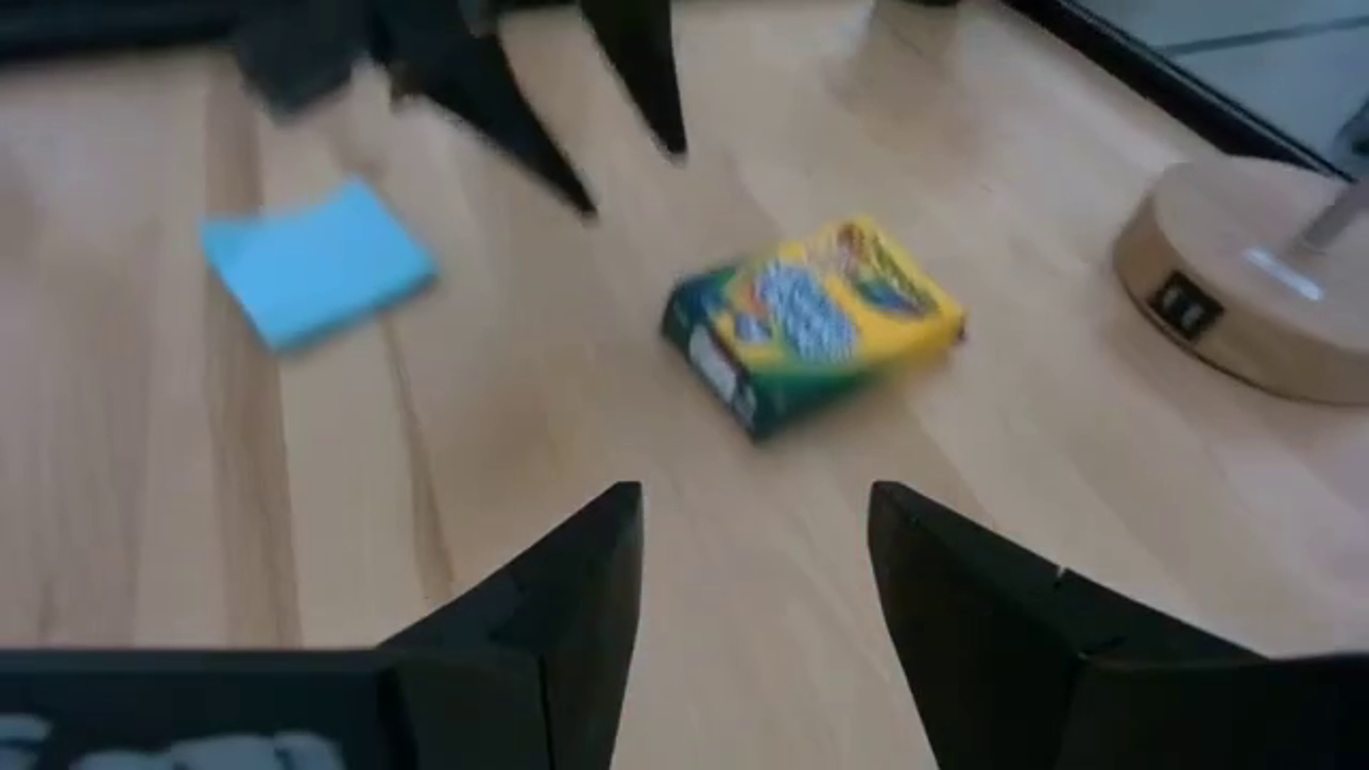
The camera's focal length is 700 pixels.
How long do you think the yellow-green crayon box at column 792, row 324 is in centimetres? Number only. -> 10.5
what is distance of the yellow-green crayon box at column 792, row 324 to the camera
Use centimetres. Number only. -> 27.3
